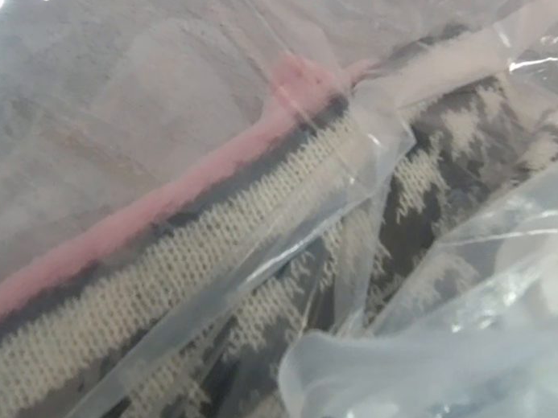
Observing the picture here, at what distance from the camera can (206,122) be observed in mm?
228

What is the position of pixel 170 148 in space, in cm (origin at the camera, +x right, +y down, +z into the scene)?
(-4.4, -2.4, 22.1)

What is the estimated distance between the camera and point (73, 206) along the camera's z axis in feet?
0.674

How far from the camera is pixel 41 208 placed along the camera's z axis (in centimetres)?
20.3

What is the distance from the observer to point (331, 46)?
0.255m

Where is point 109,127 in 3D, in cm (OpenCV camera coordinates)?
(-6.7, -3.1, 21.7)

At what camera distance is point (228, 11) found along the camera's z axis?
24.8 cm

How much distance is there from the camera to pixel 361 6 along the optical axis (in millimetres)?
269

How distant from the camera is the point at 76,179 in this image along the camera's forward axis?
8.21 inches

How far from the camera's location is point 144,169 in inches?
8.48

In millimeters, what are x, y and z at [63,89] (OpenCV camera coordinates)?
(-86, -46, 218)

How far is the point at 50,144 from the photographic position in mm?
210
